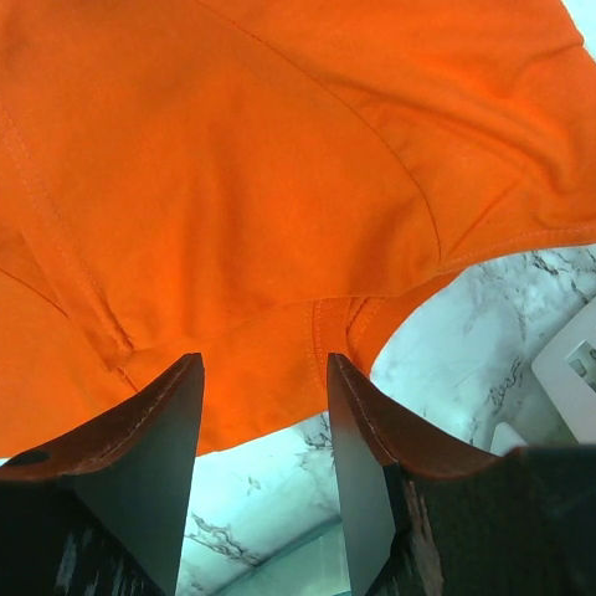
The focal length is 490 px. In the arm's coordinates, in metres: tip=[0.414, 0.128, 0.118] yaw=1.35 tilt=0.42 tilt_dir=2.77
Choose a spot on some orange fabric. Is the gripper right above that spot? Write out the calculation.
Orange fabric: at (129, 185)
Spot straight below the gripper: (258, 259)
Offset right in the picture ≈ -0.055 m
Offset up in the picture ≈ 0.036 m
Picture right, in the arm's axes = (cos(yaw), sin(yaw)) = (cos(1.35), sin(1.35)) = (0.219, 0.976)
Picture up, in the arm's axes = (-sin(yaw), cos(yaw)) = (-0.976, 0.219)
Move = offset right × picture right + offset up × picture up = -0.055 × (0.219, 0.976) + 0.036 × (-0.976, 0.219) = (-0.047, -0.046) m
Goal = tip + move = (0.414, 0.128) + (-0.047, -0.046) = (0.367, 0.082) m
Distance to move = √((-0.047)² + (-0.046)²) = 0.066 m
Lined up (within 0.02 m)? 0.066 ≥ 0.02, so no
